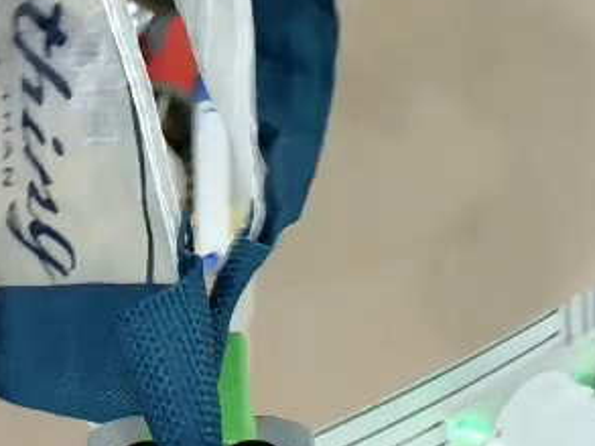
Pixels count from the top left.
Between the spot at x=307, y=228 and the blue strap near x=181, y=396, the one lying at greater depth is the spot at x=307, y=228.
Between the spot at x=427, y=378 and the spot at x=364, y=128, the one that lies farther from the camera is the spot at x=427, y=378.
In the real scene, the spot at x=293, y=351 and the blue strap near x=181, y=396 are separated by 37.1 centimetres, point to point.
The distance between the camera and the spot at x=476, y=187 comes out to 53.5 centimetres.
